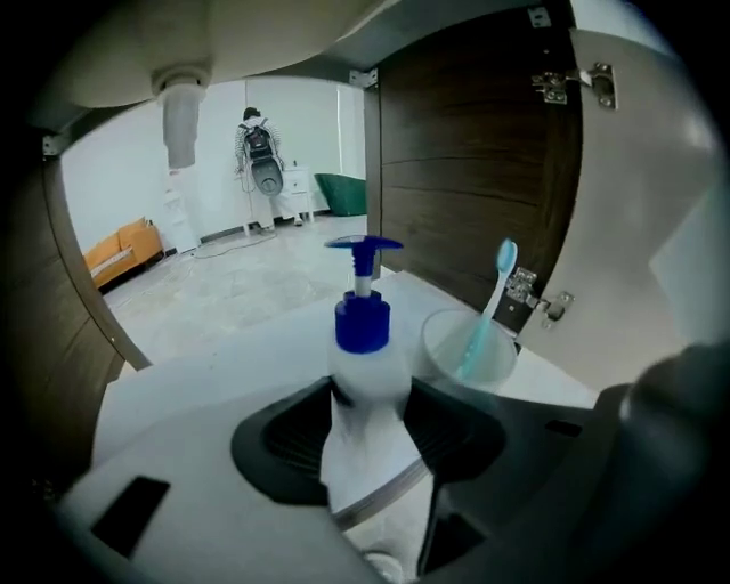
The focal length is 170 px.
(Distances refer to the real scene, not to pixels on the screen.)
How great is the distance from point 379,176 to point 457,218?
0.23 m

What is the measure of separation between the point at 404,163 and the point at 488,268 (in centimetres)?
27.2

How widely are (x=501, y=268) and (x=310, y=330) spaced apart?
0.854 ft

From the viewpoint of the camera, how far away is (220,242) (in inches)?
72.80

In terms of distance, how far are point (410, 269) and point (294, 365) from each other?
1.106 feet

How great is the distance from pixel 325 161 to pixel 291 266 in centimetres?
263.2

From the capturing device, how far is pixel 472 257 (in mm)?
277

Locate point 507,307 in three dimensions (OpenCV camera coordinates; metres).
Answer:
(0.240, 0.027, 0.244)

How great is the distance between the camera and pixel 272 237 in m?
1.71

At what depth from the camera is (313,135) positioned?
222.4 cm

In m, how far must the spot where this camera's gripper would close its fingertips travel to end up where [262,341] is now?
0.21

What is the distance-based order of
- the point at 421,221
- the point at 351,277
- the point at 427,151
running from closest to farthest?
the point at 427,151 → the point at 421,221 → the point at 351,277

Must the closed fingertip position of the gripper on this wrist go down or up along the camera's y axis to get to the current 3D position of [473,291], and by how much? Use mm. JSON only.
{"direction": "up", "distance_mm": 54}

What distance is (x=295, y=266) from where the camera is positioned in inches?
41.77

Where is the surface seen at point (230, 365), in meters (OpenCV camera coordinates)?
(-0.188, 0.103, 0.193)

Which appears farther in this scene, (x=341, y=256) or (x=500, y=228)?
(x=341, y=256)

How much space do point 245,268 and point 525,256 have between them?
1408 millimetres

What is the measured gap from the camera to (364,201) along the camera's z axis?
2594mm

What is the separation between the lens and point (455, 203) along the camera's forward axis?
10.43 inches

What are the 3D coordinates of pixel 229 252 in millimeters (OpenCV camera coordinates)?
(-1342, -387, 1417)

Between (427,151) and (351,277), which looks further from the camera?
(351,277)

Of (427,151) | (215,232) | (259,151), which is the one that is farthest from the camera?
(215,232)

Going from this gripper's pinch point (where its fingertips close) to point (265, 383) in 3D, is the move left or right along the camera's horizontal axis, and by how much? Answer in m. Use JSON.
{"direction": "left", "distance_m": 0.131}

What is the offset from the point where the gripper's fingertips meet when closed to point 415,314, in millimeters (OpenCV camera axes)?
(80, -14, 185)

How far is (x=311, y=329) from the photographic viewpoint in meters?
0.26

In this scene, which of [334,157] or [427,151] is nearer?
[427,151]

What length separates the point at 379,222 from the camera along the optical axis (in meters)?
0.45
